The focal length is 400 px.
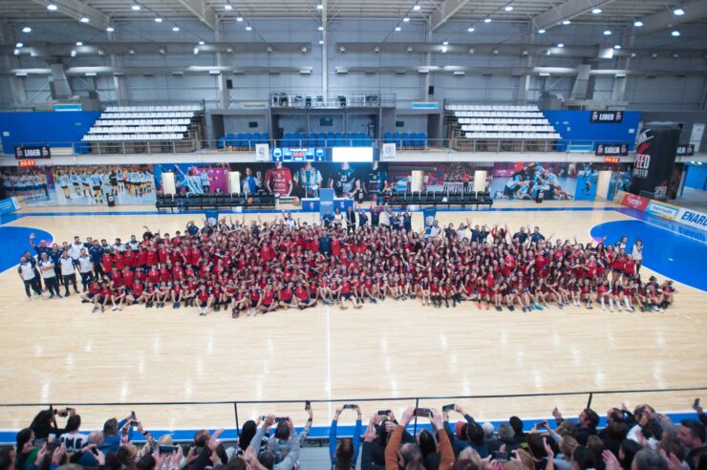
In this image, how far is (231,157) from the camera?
2491cm

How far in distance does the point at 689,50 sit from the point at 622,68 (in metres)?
4.27

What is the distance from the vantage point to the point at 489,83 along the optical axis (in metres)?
31.9

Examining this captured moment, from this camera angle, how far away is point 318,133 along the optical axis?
92.6 feet

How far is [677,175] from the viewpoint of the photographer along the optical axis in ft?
89.9

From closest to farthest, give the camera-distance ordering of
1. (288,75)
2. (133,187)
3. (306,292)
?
1. (306,292)
2. (133,187)
3. (288,75)

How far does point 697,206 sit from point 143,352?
31.7 m

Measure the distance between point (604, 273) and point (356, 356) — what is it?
885cm

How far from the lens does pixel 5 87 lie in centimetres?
3075

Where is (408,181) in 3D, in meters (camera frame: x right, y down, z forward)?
(3.80, -3.73, 27.58)

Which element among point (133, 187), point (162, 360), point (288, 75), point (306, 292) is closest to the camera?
point (162, 360)

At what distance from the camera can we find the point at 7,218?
918 inches

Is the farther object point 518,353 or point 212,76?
point 212,76

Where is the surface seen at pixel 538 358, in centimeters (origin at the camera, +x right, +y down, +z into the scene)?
(441, 295, 952)

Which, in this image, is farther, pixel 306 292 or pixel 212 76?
pixel 212 76

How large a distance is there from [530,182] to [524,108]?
6069mm

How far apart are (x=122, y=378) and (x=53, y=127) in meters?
25.5

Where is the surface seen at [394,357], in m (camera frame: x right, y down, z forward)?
(0.97, 2.93, 9.52)

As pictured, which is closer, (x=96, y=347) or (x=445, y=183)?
(x=96, y=347)

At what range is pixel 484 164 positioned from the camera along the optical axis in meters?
27.2

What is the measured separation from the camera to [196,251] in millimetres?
13219

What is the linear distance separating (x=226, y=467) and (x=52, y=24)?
3769 cm

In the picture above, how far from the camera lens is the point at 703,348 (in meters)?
10.1
